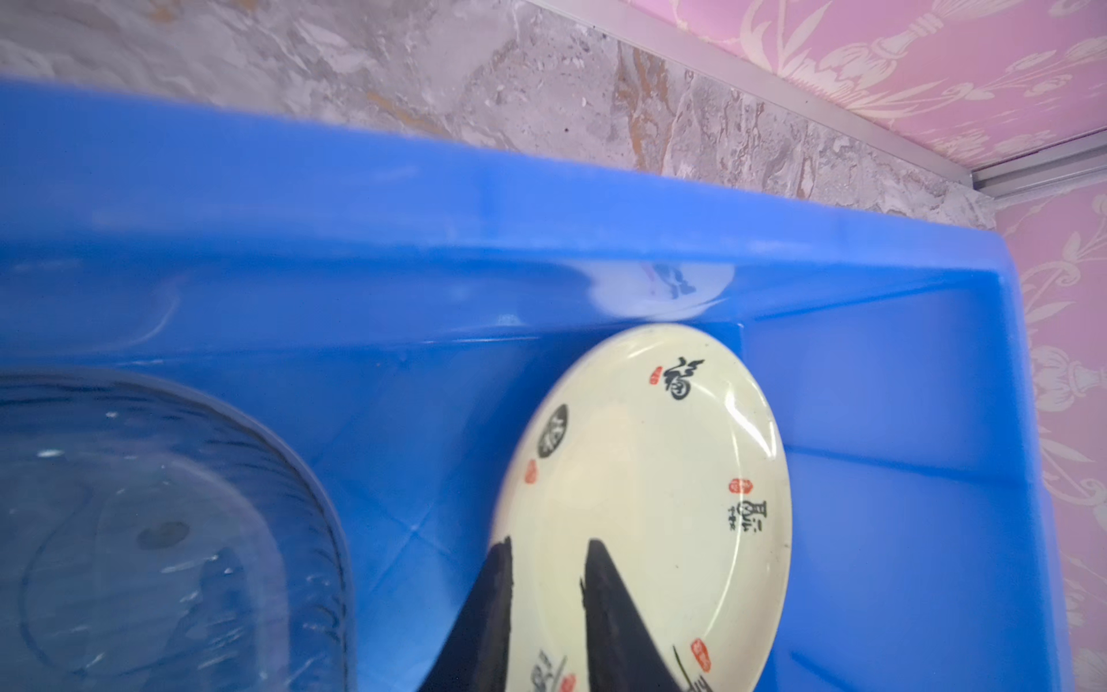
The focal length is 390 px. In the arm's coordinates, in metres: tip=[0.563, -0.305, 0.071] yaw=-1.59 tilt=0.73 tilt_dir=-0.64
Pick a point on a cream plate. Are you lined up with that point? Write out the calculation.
Cream plate: pixel (647, 462)
Spot straight below the gripper: (501, 525)
Gap right in the picture ≈ 0.068 m
Gap up in the picture ≈ 0.011 m
Picture right, in the arm's axes = (cos(yaw), sin(yaw)) = (cos(-1.59), sin(-1.59)) = (-0.019, -1.000)
Picture up, in the arm's axes = (-sin(yaw), cos(yaw)) = (1.000, -0.019)
Move = gap right * picture right + gap up * picture up = 0.068 * (-0.019, -1.000) + 0.011 * (1.000, -0.019) = (0.010, -0.068) m
New position = tip + move = (0.563, -0.305) + (0.010, -0.068) = (0.573, -0.373) m
Distance to move = sqrt(0.010^2 + (-0.068)^2) = 0.069 m
Lined up (within 0.02 m)? 0.069 >= 0.02, so no
